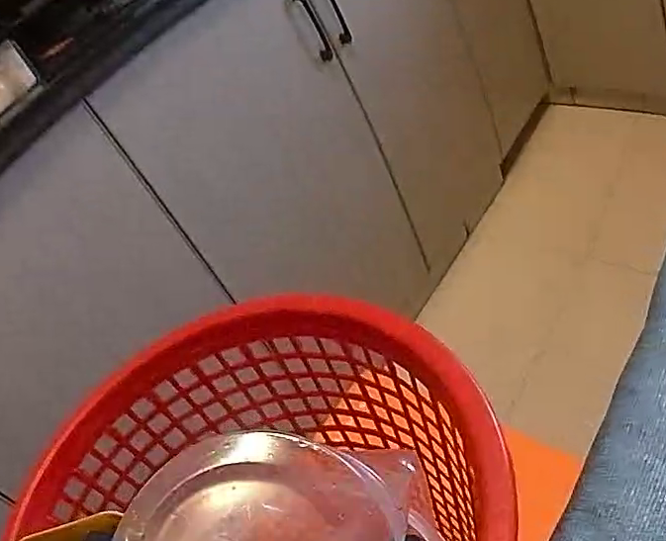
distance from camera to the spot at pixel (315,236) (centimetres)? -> roughly 93.9 centimetres
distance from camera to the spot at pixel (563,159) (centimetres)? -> roughly 141.4 centimetres
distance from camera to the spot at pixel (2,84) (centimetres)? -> roughly 58.2 centimetres
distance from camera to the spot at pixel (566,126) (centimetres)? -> roughly 150.4 centimetres
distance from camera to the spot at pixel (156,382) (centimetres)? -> roughly 26.6 centimetres
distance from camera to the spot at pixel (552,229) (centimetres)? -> roughly 125.7 centimetres
